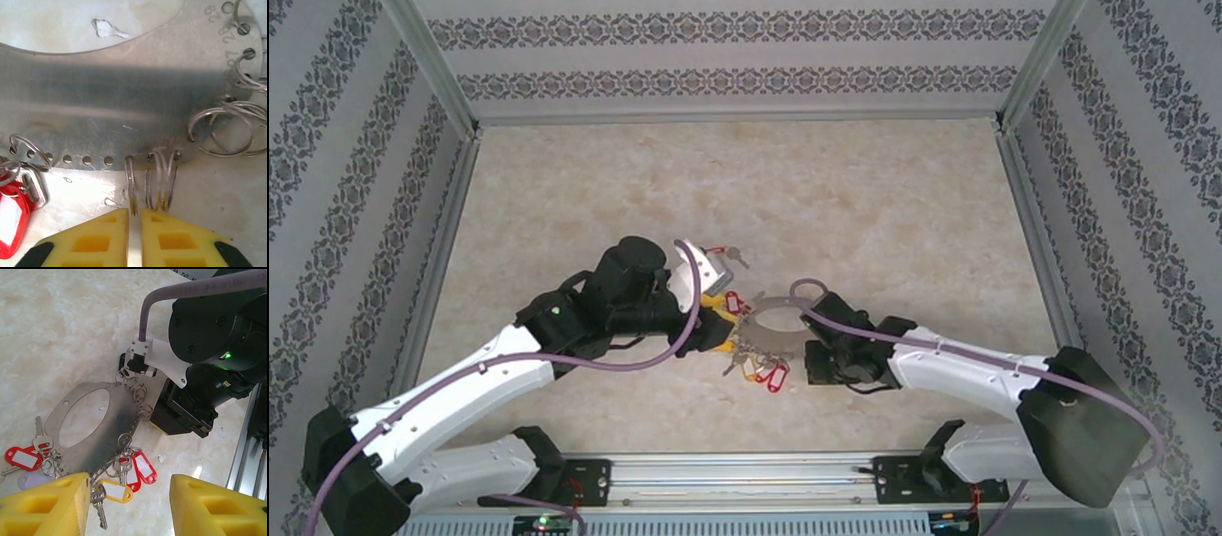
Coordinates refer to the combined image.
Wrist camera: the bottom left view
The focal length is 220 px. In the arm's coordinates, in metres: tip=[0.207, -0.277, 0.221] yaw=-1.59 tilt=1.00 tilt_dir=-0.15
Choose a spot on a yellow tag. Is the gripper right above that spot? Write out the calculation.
Yellow tag: at (115, 491)
Where the gripper would land: (96, 516)
Gap right in the image ≈ 0.023 m
Gap up in the image ≈ 0.030 m
Image right, in the arm's axes = (cos(yaw), sin(yaw)) = (cos(-1.59), sin(-1.59)) = (-0.019, -1.000)
Image up, in the arm's axes = (-sin(yaw), cos(yaw)) = (1.000, -0.019)
Move = gap right * image right + gap up * image up = 0.023 * (-0.019, -1.000) + 0.030 * (1.000, -0.019) = (0.030, -0.024) m
New position = tip + move = (0.207, -0.277) + (0.030, -0.024) = (0.237, -0.301) m
Distance to move = sqrt(0.030^2 + (-0.024)^2) = 0.038 m
Lined up (within 0.02 m)? 0.038 >= 0.02, so no
